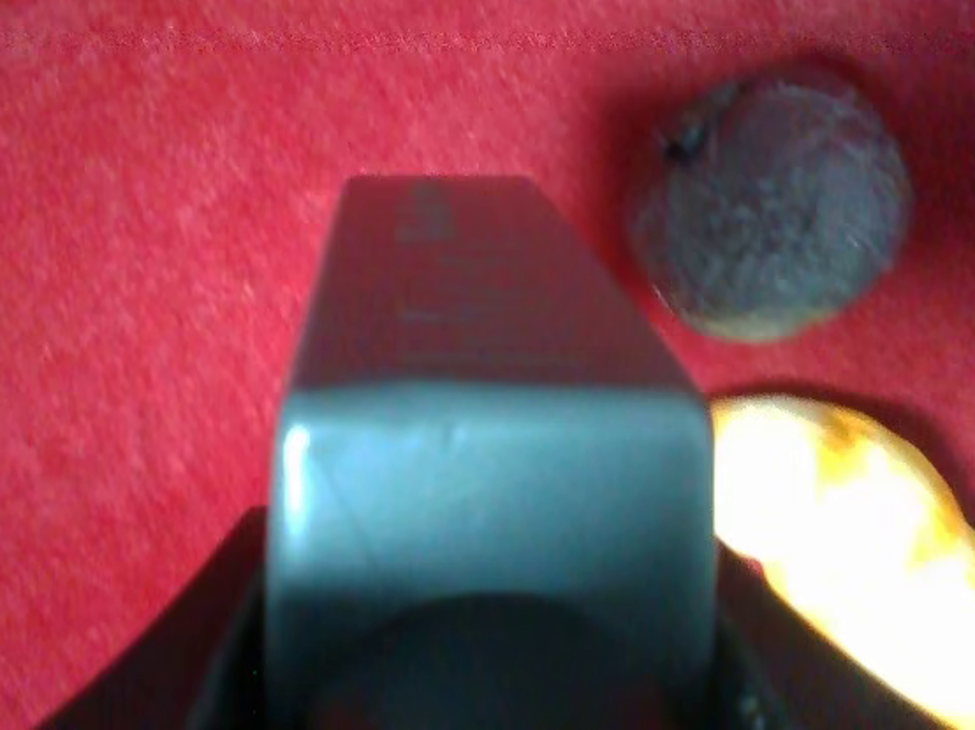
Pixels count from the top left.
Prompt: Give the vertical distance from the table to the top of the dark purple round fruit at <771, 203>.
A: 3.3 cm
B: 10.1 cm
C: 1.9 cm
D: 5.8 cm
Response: D: 5.8 cm

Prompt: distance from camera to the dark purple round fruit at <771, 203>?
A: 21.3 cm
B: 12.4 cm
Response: A: 21.3 cm

